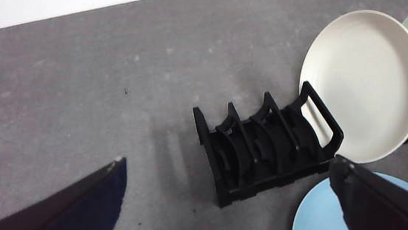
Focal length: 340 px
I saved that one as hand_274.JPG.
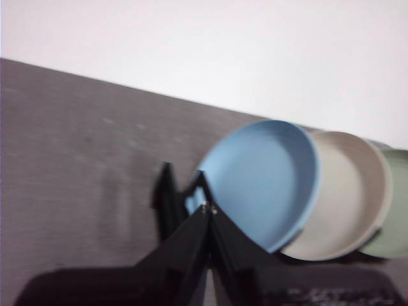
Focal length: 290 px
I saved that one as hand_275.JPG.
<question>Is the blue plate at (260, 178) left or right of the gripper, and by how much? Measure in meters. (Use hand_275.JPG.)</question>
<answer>right 0.073 m</answer>
